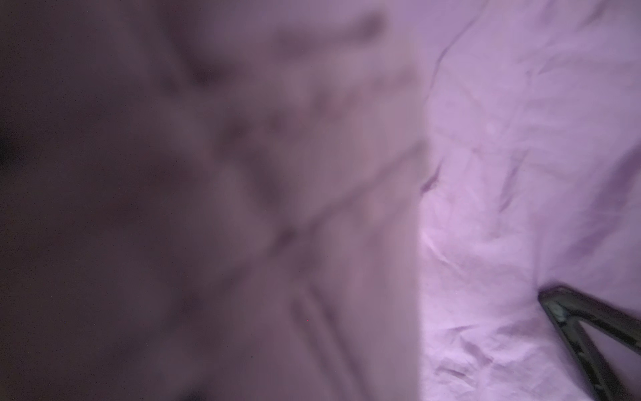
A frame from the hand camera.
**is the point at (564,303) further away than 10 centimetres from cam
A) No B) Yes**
B

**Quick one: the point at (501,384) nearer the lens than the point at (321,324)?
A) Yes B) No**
B

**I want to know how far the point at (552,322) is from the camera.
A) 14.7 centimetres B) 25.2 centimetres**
A

